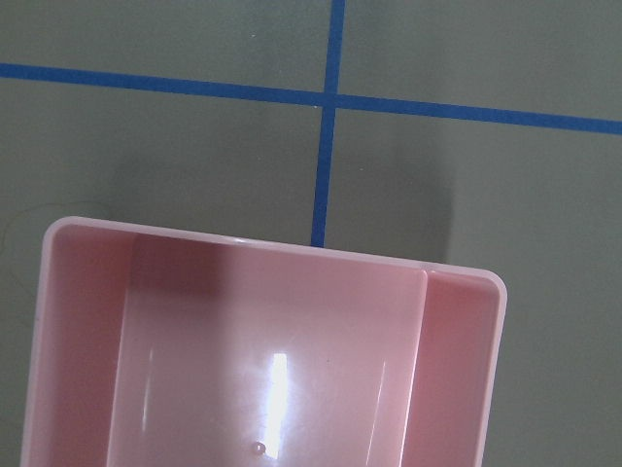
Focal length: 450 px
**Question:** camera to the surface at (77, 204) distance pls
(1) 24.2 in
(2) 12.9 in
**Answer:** 2

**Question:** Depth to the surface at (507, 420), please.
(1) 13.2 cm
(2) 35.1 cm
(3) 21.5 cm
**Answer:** 2

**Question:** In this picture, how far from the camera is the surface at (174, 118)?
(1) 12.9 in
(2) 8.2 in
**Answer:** 1

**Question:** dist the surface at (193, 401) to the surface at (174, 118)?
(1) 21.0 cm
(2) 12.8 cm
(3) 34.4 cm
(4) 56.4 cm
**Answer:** 1

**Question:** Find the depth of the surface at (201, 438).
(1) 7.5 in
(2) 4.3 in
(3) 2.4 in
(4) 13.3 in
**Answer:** 4

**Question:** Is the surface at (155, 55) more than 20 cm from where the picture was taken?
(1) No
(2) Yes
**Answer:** 2

